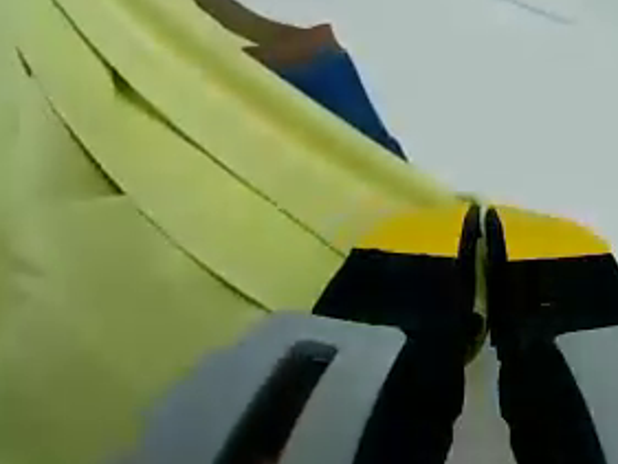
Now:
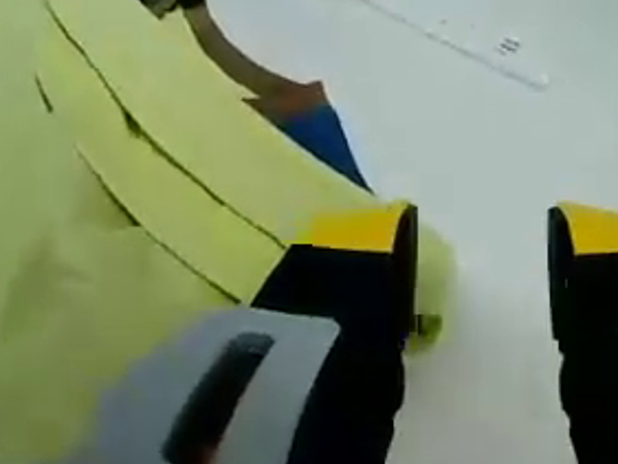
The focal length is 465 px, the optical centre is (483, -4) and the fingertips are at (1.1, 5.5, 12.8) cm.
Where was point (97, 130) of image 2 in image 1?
[81, 97]
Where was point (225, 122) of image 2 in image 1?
[227, 80]
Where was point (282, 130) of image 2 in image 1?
[289, 81]
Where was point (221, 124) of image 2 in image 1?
[222, 83]
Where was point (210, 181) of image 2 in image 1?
[206, 141]
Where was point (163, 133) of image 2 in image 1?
[154, 91]
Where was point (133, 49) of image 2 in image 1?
[124, 14]
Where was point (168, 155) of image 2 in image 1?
[160, 114]
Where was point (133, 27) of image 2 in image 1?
out of view
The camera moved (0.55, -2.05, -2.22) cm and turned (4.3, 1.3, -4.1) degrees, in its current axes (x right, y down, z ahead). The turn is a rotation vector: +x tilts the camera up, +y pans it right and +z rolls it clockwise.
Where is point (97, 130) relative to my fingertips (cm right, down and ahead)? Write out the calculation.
In image 1: (81, 97)
Lens distortion: large, but it has little effect on this depth
Corrected for the turn = (81, 97) rotated by (-4.3, -1.3, 4.1) degrees = (47, 106)
Disparity in x = 47 - 97 = -50 px
Pixels from centre = 47 - 483 = -436 px
Depth = (focal length · move right - pixels from centre · move ahead) / disparity = (465 · 0.55 - (-436) · (-2.22)) / (-50) = (255.75 - 967.92) / (-50) = -712.17 / (-50) = 14.2 cm
Right of the camera ≈ -16.6 cm
Down from the camera ≈ 5.8 cm
From the fingertips = (right, down, depth) - fingertips = (-16.6, 5.8, 14.2) - (1.1, 5.5, 12.8) = (-17.7, 0.3, 1.4) cm
Would closing now pinch that exact spot? no
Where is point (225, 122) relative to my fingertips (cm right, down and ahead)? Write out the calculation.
In image 1: (227, 80)
Lens distortion: too large to triangulate
Estimated depth ≈ 17.0 cm
Right of the camera ≈ -10.9 cm
Down from the camera ≈ 5.3 cm
From the fingertips = (right, down, depth) - fingertips = (-10.9, 5.3, 17.0) - (1.1, 5.5, 12.8) = (-12.0, -0.2, 4.2) cm
Would closing now pinch that exact spot? no
